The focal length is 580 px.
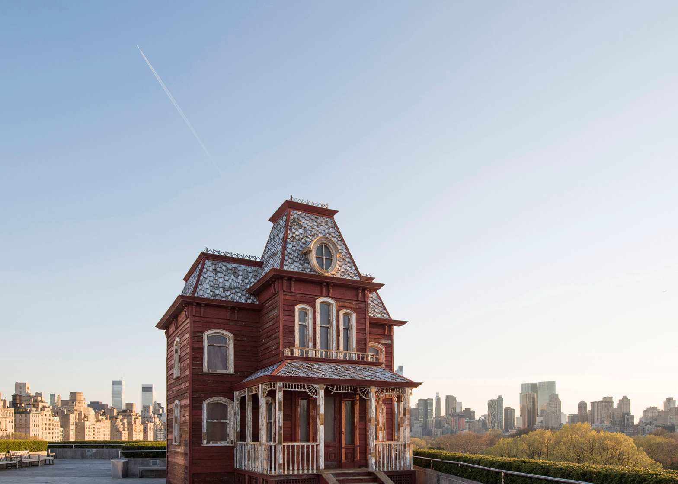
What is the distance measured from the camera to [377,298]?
86.8 feet

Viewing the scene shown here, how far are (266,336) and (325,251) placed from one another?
12.4ft

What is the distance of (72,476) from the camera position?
2552 centimetres

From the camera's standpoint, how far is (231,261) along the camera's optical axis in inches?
891

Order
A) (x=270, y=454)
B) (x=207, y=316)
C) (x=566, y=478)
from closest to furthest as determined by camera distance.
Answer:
(x=566, y=478) < (x=270, y=454) < (x=207, y=316)

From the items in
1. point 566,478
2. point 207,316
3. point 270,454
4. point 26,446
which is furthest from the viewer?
point 26,446

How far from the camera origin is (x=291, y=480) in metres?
17.1

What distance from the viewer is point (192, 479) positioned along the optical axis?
19.1 m

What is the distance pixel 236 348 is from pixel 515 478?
10.3 m

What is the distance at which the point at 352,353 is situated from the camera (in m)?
20.6

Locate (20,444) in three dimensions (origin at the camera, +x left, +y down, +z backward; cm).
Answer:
(1978, 1262, -3606)

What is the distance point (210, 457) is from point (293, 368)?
4.52m

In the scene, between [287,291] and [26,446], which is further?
[26,446]

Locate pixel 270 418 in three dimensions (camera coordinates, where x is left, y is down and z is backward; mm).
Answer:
(2313, 5940, -19453)

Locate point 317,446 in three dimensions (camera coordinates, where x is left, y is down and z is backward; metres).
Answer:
(0.66, 6.34, -17.95)

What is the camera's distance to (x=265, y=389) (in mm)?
17688

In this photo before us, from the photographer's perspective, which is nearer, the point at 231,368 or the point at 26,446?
the point at 231,368

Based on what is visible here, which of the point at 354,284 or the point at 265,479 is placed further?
the point at 354,284

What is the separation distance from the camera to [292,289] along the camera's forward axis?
66.1 feet

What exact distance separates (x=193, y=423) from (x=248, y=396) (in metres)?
2.23

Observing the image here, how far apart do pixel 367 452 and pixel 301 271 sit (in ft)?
21.5

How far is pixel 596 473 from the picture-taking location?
13867 millimetres

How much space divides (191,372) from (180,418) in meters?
2.45
